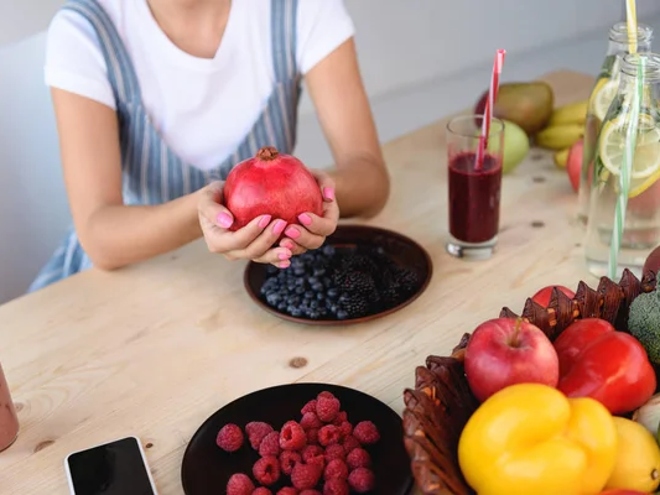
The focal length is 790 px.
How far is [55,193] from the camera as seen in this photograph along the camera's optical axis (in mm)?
1636

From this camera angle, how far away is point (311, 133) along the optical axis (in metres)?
3.72

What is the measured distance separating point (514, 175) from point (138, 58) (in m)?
0.76

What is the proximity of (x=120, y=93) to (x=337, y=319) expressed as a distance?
2.16ft

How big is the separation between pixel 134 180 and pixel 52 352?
60 cm

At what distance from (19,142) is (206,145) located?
0.36 m

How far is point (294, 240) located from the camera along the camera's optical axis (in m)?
1.11

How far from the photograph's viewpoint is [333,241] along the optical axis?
4.41ft

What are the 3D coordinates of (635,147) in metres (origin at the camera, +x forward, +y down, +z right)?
(1.16, -0.15, 0.45)

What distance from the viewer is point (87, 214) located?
138 centimetres

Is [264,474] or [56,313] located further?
[56,313]

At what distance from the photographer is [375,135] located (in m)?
1.59

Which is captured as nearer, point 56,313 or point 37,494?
point 37,494

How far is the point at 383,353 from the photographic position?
3.53 feet

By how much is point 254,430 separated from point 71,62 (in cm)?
79

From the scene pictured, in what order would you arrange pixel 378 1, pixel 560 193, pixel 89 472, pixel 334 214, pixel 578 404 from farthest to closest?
pixel 378 1 > pixel 560 193 > pixel 334 214 > pixel 89 472 > pixel 578 404

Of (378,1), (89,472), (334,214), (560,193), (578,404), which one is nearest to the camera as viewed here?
(578,404)

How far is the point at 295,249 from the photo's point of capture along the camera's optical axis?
1.14 metres

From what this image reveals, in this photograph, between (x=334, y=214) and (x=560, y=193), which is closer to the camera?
(x=334, y=214)

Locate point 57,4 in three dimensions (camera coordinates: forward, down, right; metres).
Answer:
(2.78, -0.86, -0.96)

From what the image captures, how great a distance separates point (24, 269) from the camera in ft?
5.34

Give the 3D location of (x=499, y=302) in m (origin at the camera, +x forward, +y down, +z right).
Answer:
(1.18, 0.08, 0.25)

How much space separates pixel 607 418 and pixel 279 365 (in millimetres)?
467
